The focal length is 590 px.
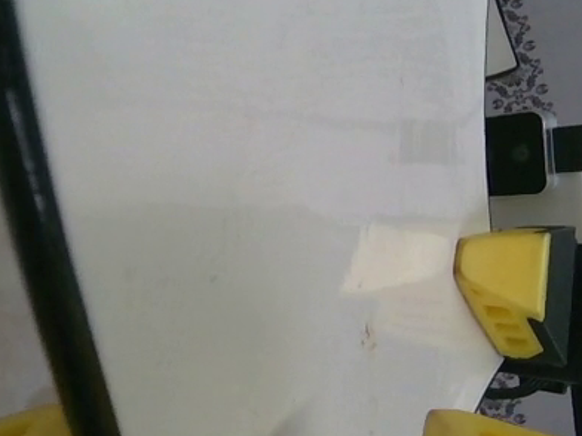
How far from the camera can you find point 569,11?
763 millimetres

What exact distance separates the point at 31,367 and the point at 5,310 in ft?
0.100

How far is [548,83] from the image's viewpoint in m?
0.776

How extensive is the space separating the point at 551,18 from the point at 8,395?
77.1 cm

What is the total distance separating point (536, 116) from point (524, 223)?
0.177 feet

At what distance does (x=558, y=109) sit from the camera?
2.528 ft

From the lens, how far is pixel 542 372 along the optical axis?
0.269 metres

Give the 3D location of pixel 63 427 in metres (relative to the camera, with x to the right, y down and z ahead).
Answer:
(-0.033, 0.030, 0.081)

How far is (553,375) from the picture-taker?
0.268 meters

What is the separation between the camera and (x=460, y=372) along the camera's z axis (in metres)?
0.224

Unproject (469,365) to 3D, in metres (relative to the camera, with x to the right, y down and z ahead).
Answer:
(0.070, 0.058, 0.234)

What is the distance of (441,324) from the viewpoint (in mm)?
207

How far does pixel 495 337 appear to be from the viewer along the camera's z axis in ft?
0.833

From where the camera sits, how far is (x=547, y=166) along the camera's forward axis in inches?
11.68

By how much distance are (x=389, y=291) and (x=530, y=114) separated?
17.9cm

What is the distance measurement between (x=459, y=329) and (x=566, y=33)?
670 mm

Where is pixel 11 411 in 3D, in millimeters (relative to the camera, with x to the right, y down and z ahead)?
(-129, 89, 259)
